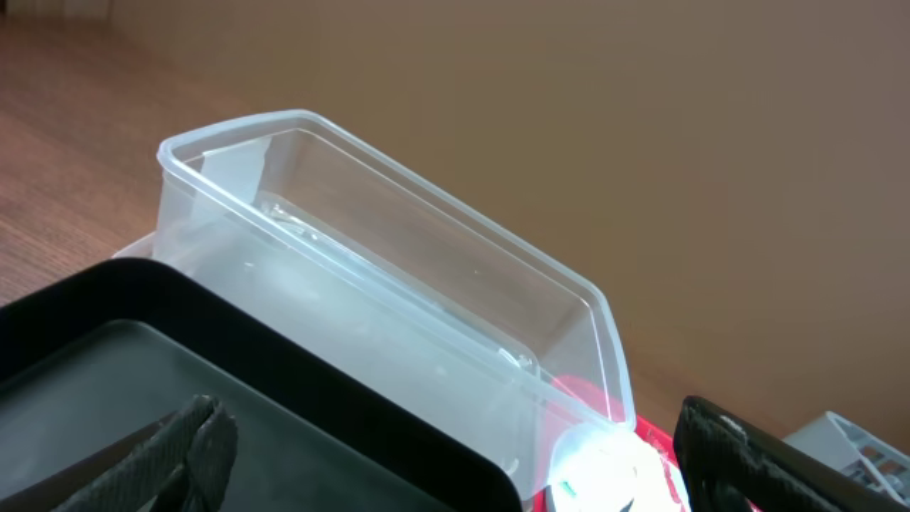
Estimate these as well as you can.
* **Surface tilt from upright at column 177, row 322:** 10 deg
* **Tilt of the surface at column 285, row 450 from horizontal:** 2 deg
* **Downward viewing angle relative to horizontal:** 26 deg
